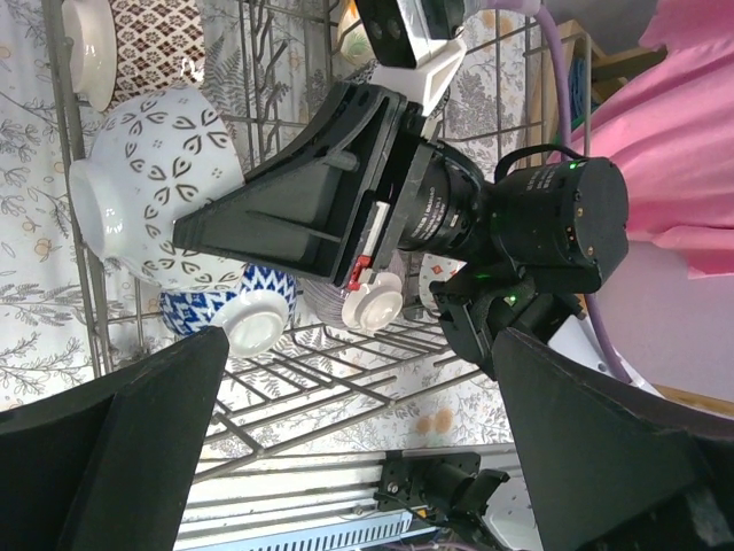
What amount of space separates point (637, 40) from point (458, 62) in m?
0.743

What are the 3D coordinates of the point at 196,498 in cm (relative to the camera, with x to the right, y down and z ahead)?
(-17.8, 22.3, 45.4)

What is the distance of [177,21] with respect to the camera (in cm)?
27.2

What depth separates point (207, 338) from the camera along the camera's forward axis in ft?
0.452

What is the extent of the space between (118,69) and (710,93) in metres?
0.641

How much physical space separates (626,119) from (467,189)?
464 millimetres

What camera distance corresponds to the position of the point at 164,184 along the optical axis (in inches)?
8.04

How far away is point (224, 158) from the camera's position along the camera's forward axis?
8.39 inches

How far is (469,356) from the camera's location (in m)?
0.308

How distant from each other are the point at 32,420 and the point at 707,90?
0.710 metres

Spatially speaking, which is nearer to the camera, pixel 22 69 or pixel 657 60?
pixel 22 69

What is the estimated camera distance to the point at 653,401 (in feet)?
0.292

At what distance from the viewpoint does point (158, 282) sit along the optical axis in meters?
0.231

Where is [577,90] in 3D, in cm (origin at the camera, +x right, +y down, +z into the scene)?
(33.0, -30.5, 70.1)

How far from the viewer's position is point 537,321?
303 mm

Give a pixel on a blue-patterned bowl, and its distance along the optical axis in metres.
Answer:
(224,312), 0.300 metres

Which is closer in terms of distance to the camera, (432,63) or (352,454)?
(432,63)

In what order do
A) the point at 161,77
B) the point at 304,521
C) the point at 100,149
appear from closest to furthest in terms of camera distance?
the point at 100,149
the point at 161,77
the point at 304,521
